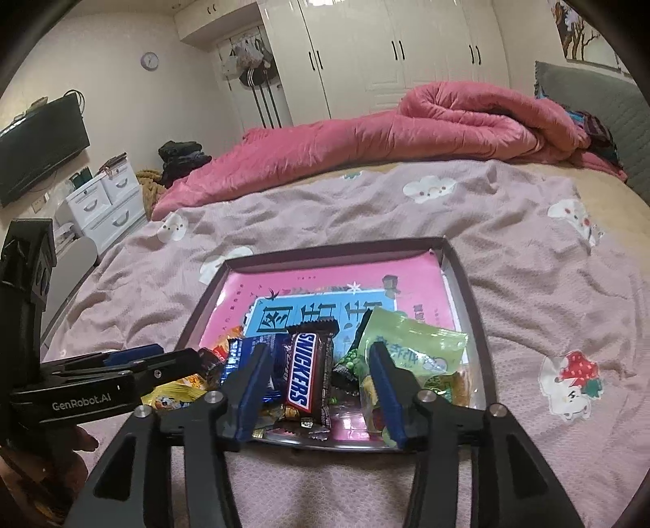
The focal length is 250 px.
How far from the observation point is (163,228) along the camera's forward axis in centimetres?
49.4

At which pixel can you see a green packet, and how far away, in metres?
[410, 345], 0.170 metres

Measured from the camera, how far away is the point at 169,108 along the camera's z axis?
1650mm

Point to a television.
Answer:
[37, 150]

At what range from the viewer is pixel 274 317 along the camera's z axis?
28.0 cm

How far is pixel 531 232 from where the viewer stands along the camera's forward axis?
0.25 metres

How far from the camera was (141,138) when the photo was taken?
143.3 centimetres

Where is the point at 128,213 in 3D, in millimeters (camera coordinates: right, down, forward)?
(-1192, -432, 1146)

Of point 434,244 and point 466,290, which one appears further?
point 434,244

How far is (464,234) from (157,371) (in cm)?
35.2

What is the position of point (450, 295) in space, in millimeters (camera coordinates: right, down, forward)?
(134, 12, 236)

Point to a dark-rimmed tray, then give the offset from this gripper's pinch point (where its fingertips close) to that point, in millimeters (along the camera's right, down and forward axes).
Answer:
(325, 252), offset (3, -76, 184)

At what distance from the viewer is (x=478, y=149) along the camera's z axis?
0.52 m

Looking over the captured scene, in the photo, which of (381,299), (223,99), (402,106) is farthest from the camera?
(223,99)

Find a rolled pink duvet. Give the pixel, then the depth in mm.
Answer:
(366, 138), 581 mm

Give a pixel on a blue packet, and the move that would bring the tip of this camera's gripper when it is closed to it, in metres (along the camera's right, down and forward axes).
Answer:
(238,353), offset (-0.072, 0.022, 0.067)

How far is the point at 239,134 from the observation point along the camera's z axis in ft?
9.42

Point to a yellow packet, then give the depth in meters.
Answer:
[171, 396], 0.171 meters

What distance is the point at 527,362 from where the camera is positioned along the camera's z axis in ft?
0.53

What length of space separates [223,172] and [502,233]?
2.402 feet

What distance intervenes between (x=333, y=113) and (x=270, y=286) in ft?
8.07

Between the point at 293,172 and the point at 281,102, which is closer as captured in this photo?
the point at 293,172

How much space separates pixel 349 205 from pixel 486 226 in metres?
0.21
